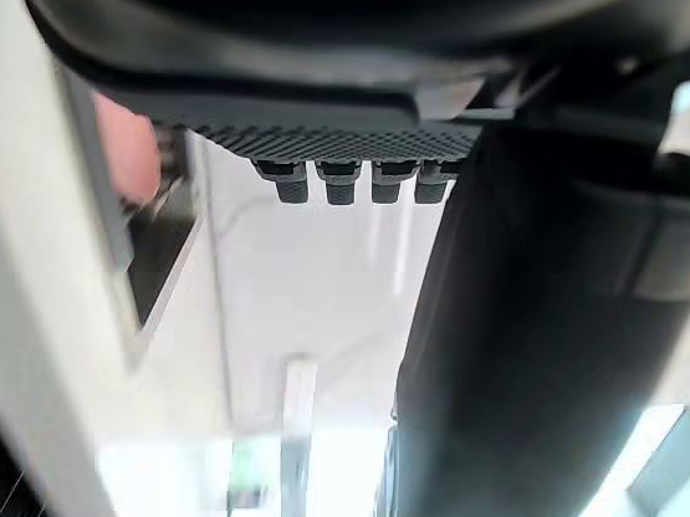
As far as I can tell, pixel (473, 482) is 60 millimeters from the camera.
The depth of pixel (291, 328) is 858 millimeters.
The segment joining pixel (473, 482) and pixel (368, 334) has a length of 868 millimeters.
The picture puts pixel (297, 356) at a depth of 890 millimeters.
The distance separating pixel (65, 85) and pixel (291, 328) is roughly 684 millimeters.
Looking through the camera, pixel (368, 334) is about 913 millimeters away.
